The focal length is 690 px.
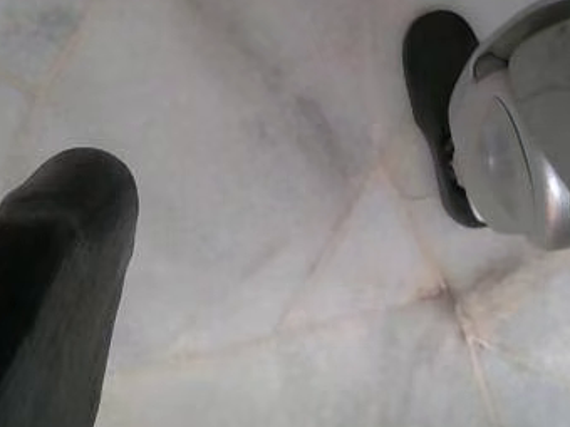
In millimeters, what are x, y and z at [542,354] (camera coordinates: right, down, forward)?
(228, 124, 603)

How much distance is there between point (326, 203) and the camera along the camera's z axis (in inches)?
23.42

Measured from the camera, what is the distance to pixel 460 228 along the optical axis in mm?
587

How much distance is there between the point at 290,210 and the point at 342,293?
3.51 inches

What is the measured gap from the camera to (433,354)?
0.615 m

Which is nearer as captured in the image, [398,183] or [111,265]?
[111,265]

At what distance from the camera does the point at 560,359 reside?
1.974ft

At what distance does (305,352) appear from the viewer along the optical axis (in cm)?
62.8

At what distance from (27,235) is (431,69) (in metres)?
0.501

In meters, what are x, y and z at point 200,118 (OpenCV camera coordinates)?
(-0.074, -0.084, 0.587)

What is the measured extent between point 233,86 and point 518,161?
0.373m

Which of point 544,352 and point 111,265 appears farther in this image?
point 544,352

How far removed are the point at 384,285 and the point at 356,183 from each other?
9.6 centimetres

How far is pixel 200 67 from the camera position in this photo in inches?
22.71

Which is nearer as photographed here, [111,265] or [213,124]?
[111,265]

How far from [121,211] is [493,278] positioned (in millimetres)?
543

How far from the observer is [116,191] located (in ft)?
0.308

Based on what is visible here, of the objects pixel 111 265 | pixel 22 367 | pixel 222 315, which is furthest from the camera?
pixel 222 315

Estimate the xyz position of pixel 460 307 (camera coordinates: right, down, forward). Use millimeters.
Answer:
(156, 82, 603)

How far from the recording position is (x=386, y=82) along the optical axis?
565mm

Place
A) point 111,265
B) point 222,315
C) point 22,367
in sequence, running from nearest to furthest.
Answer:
point 22,367
point 111,265
point 222,315

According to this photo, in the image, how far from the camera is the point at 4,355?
0.063 metres

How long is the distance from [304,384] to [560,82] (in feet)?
1.566
